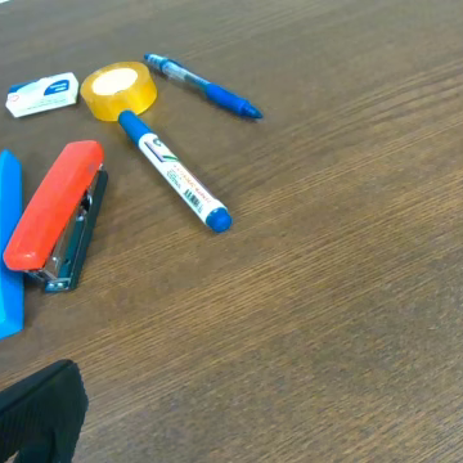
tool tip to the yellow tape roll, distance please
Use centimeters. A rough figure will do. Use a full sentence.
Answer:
The yellow tape roll lies roughly 30 centimeters from the fingertips.
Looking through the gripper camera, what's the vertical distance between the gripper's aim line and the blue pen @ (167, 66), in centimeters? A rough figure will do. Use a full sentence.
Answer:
Relative to where the jaws point in the wrist view, the blue pen @ (167, 66) is 4 centimeters up.
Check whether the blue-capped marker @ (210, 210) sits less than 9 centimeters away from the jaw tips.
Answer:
Nope.
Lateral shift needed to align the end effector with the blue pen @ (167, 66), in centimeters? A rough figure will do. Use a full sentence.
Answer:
Seen from the wrist camera, the blue pen @ (167, 66) is offset from the fingertips by 11 centimeters to the left.
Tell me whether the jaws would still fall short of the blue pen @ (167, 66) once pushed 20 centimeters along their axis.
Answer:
Yep.
